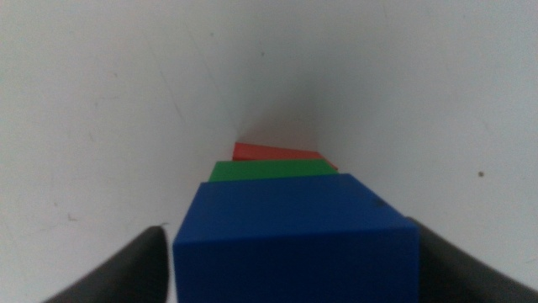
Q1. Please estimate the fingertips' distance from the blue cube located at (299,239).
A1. Roughly 27 millimeters.

